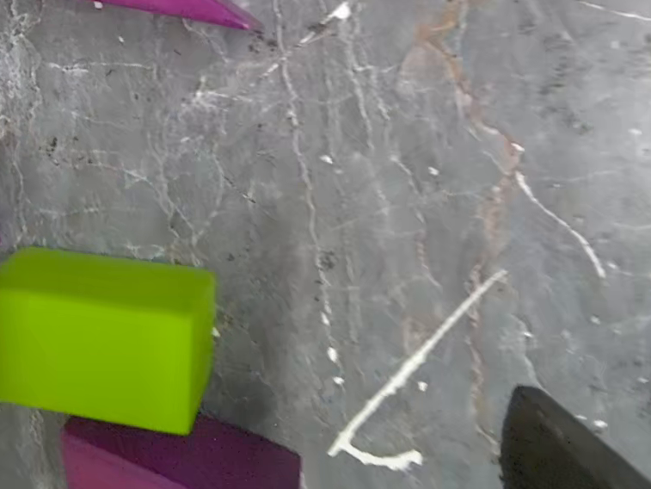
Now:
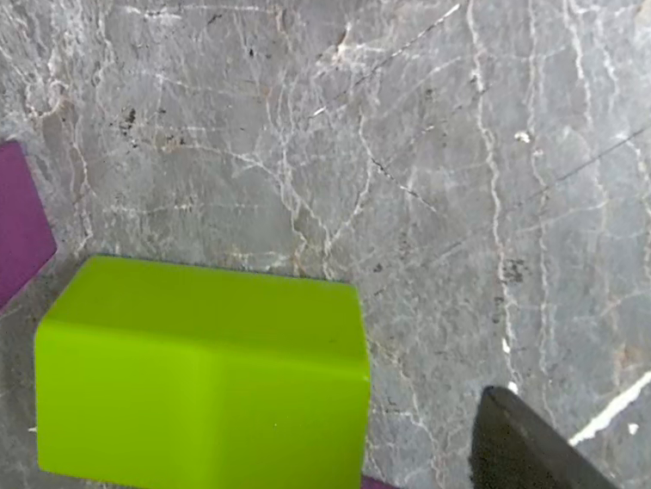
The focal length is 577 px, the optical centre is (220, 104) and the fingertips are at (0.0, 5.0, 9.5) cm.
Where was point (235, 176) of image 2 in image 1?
[127, 187]
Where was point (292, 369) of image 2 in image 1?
[141, 317]
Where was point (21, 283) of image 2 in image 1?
out of view
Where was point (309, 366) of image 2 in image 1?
[151, 315]
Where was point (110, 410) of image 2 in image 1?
[19, 348]
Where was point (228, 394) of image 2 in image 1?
[98, 337]
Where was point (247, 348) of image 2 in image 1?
[111, 303]
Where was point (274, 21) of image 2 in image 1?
[152, 74]
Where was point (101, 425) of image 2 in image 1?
[13, 362]
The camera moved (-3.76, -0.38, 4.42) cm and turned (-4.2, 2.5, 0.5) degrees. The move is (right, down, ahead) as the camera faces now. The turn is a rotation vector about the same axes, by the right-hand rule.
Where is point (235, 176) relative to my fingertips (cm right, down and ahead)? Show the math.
Match in image 1: (127, 187)
Lens distortion: small
Corrected for the turn = (127, 187) rotated by (4.2, -2.5, -0.5) degrees = (102, 146)
Parallax in x = 102 − 235 = -133 px
Pixels from centre = 102 − 220 = -118 px
Depth = (focal length × move right − pixels from centre × move ahead) / parallax = (577 × (-3.76) − (-118) × 4.42) / (-133) = (-2169.52 − (-521.56)) / (-133) = -1647.96 / (-133) = 12.4 cm
Right of the camera = (x − centre x) × depth / focal length = (235 − 220) × 12.4 / 577 = 0.3 cm
Down from the camera = (y − centre y) × depth / focal length = (176 − 104) × 12.4 / 577 = 1.5 cm
Offset = (right, down, depth) − fingertips = (0.3, 1.5, 12.4) − (0.0, 5.0, 9.5) = (0.3, -3.5, 2.9) cm
Would closing now pinch that exact spot? no
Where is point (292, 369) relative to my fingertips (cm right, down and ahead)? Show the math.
Match in image 1: (141, 317)
Lens distortion: small
Corrected for the turn = (141, 317) rotated by (4.2, -2.5, -0.5) degrees = (119, 272)
Parallax in x = 119 − 292 = -173 px
Pixels from centre = 119 − 220 = -101 px
Depth = (focal length × move right − pixels from centre × move ahead) / parallax = (577 × (-3.76) − (-101) × 4.42) / (-173) = (-2169.52 − (-446.42)) / (-173) = -1723.1 / (-173) = 10.0 cm
Right of the camera ≈ 1.3 cm
Down from the camera ≈ 4.3 cm
Offset = (right, down, depth) − fingertips = (1.3, 4.3, 10.0) − (0.0, 5.0, 9.5) = (1.3, -0.7, 0.5) cm
Would closing now pinch that exact spot? maybe
